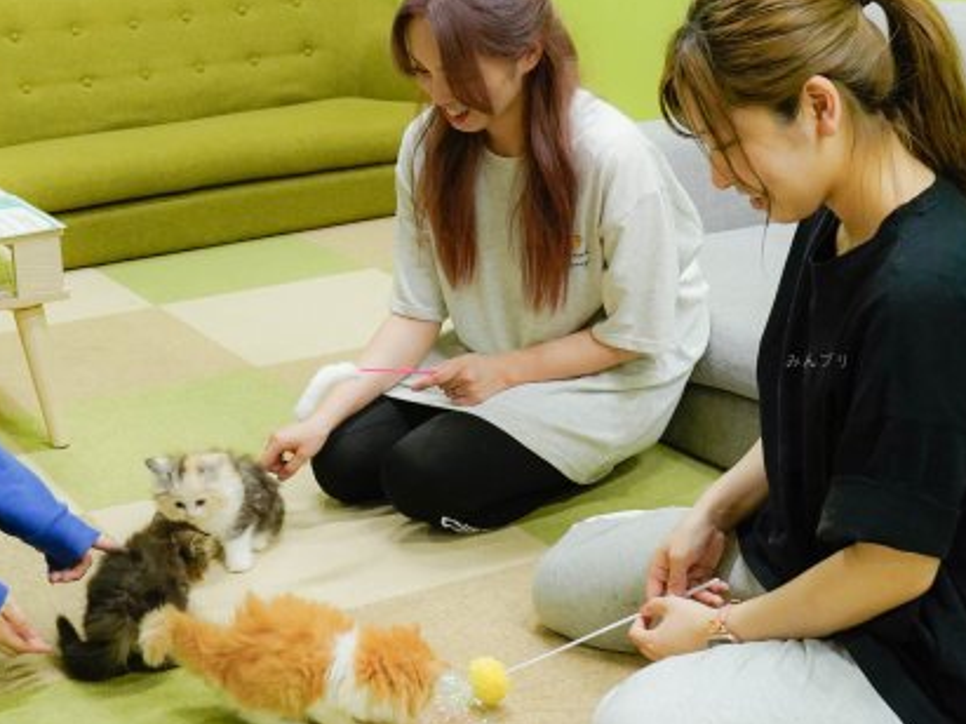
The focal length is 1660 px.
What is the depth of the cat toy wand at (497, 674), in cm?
225.1
